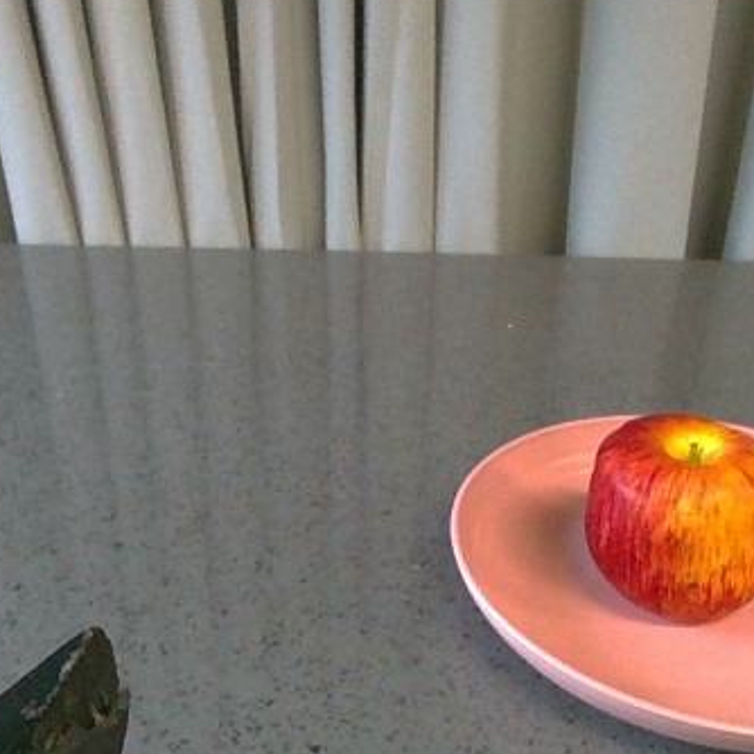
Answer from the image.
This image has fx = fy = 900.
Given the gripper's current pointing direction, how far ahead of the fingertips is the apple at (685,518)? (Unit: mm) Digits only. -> 168
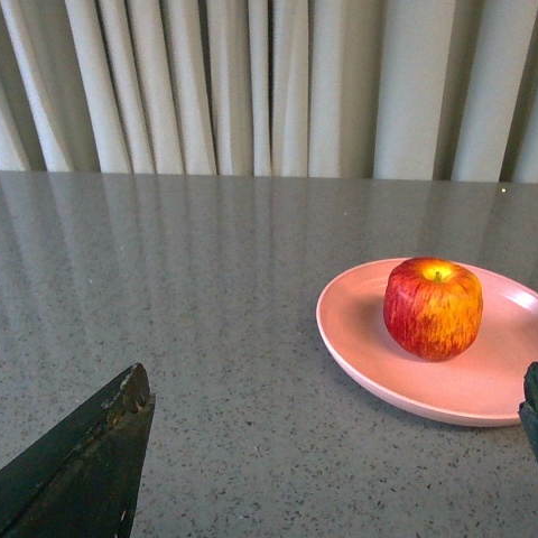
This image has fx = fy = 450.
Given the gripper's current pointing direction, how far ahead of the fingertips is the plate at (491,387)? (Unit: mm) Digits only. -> 151
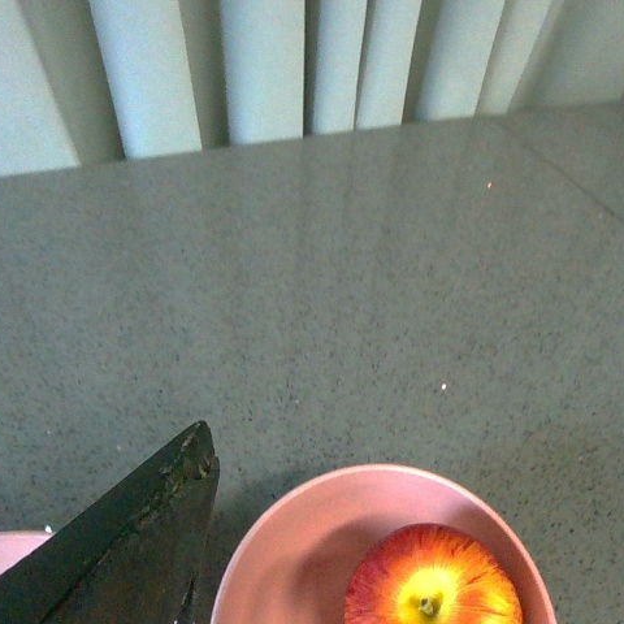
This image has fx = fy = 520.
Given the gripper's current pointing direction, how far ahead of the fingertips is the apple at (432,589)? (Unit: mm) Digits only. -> 37
